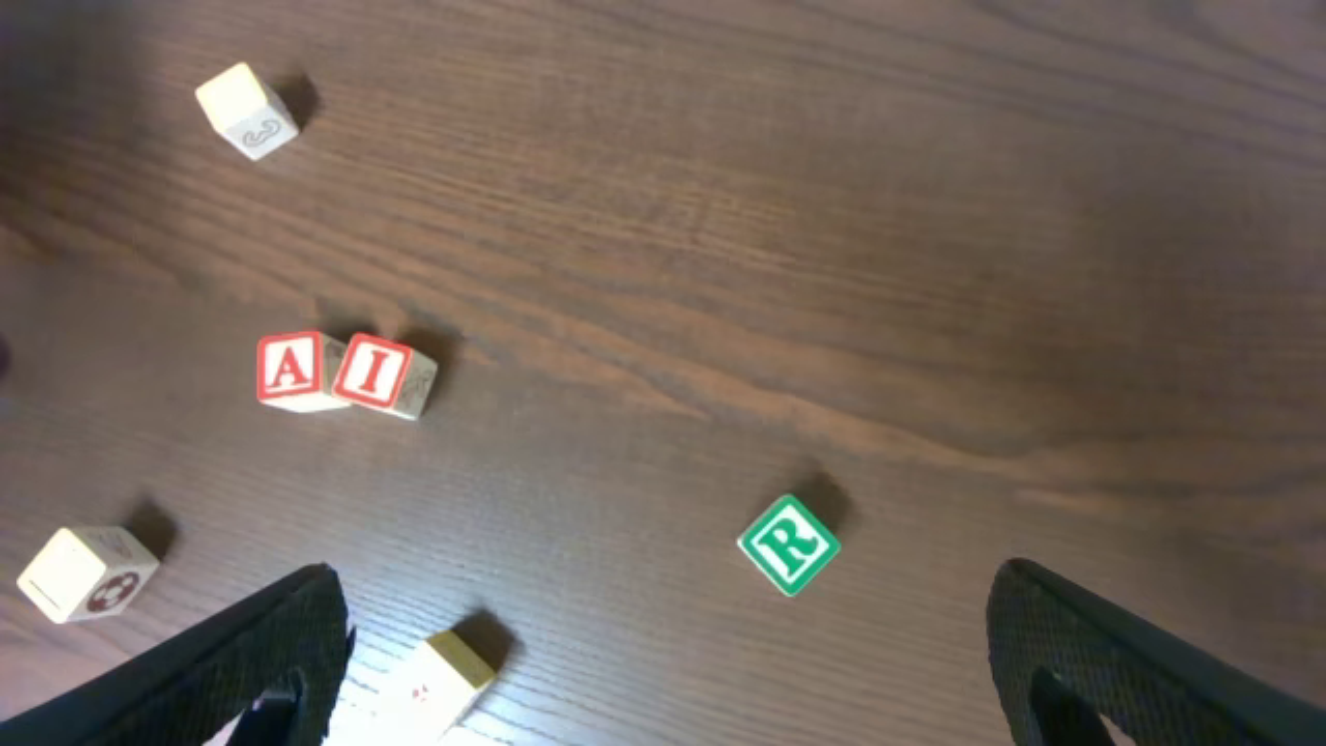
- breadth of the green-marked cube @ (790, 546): 3.1 centimeters
